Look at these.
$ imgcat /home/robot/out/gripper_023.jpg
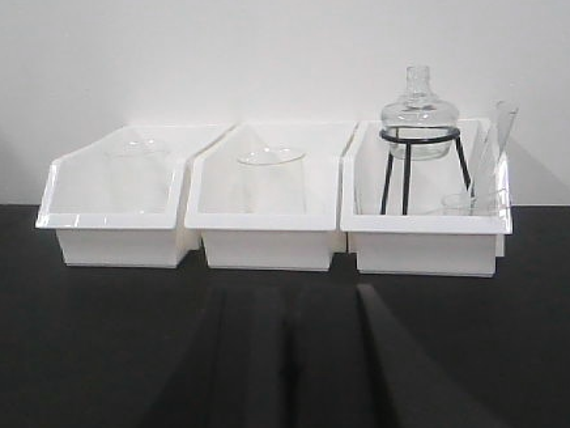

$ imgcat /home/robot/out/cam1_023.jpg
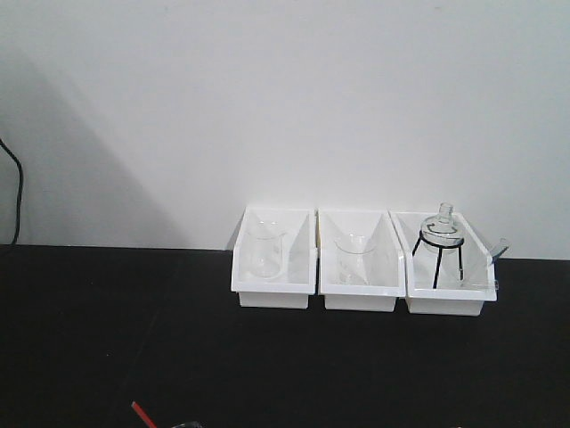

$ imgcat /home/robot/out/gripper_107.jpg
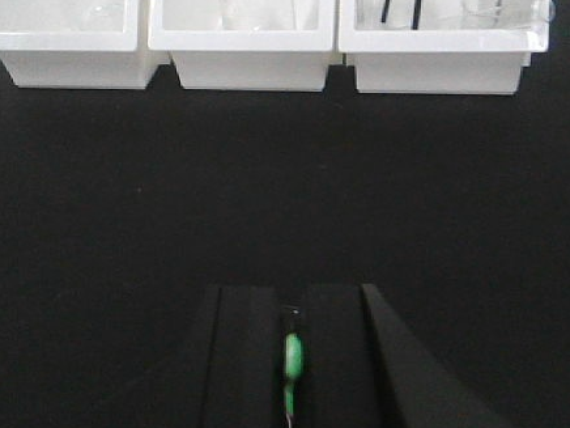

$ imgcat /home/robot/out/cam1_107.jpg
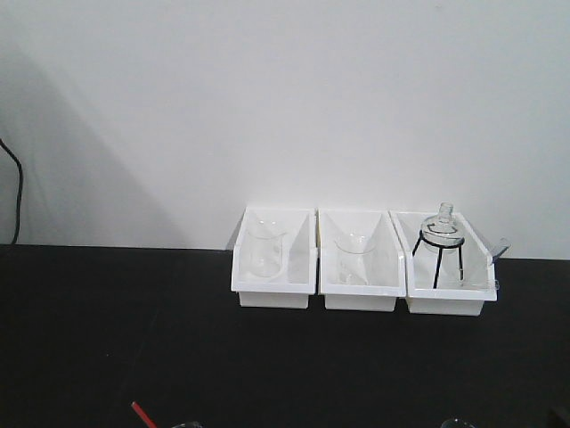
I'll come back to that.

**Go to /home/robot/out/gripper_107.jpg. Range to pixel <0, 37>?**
~541 millimetres

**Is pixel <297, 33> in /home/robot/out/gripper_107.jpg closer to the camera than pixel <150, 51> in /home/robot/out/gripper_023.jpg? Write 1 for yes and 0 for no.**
1

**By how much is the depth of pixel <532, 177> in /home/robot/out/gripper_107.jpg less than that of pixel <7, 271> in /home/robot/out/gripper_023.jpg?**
260 millimetres

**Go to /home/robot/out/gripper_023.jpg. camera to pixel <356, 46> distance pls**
~769 millimetres

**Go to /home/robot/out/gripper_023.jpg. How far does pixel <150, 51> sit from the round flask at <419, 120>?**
~384 millimetres

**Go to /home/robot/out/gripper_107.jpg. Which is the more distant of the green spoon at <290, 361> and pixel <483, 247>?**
pixel <483, 247>

